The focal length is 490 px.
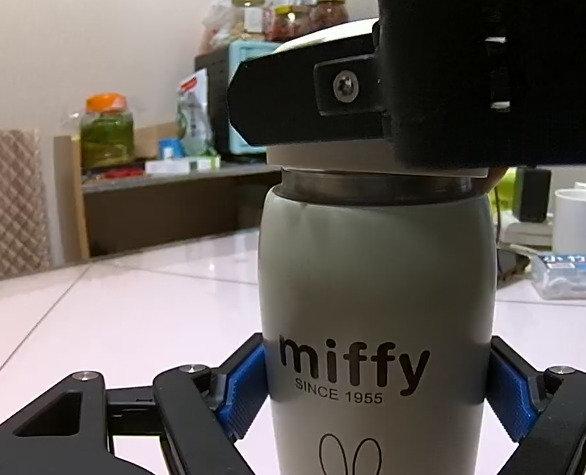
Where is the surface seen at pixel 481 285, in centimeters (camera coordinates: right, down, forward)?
(4.5, 1.2, 11.1)

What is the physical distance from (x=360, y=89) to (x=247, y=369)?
7.6cm

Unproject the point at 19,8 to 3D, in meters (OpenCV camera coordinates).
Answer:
(-0.760, -0.592, 1.064)

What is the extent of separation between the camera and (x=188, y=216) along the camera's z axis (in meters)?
1.364

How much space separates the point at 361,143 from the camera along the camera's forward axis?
98 millimetres

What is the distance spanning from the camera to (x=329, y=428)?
0.117m

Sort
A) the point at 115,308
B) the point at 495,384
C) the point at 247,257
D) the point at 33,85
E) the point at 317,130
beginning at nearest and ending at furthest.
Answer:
the point at 317,130 → the point at 495,384 → the point at 115,308 → the point at 247,257 → the point at 33,85

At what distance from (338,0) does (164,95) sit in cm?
56.9

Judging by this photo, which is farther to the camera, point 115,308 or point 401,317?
point 115,308

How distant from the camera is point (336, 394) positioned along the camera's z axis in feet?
0.373

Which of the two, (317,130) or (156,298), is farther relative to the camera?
(156,298)

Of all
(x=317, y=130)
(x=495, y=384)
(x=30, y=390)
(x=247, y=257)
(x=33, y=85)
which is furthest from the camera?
(x=33, y=85)

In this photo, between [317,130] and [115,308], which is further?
[115,308]

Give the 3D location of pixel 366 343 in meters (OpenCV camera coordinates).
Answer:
(0.016, 0.024, 0.108)

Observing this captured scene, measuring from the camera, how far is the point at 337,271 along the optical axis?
0.106m

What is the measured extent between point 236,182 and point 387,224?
1.315 m

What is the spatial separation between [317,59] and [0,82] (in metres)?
1.323

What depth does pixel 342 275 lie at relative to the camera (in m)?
0.106

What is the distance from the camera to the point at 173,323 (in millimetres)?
413

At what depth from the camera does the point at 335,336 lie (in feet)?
0.361

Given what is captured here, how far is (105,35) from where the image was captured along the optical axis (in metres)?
1.218

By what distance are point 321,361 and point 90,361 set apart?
0.287 metres

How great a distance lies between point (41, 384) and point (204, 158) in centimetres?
94.9
